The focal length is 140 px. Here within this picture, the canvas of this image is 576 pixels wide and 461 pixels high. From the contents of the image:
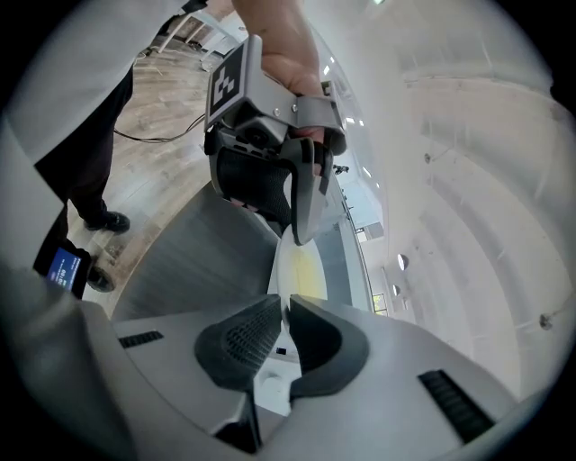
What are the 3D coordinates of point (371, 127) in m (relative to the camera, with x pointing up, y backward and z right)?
(2.401, -2.456, 2.002)

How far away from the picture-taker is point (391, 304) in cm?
480.1

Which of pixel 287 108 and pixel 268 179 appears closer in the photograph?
pixel 287 108

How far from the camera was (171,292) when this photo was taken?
0.181m

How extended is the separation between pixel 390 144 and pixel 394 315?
6.443m

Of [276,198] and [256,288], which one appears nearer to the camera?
[276,198]

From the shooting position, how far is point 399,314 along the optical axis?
4.224 meters

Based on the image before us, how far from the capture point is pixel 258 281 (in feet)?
1.181

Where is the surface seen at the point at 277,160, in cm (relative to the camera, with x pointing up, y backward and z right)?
(7.5, -14.0, -0.9)

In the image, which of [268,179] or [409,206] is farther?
[409,206]

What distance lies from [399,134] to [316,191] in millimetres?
4035

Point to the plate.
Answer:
(301, 266)

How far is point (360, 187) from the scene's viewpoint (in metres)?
5.035

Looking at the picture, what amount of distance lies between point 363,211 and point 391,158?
8.548ft

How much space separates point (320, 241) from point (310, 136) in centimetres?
38.4

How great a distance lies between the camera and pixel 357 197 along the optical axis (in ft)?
16.762

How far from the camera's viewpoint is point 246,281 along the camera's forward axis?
0.326 meters

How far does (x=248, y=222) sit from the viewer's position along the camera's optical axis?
15.57 inches
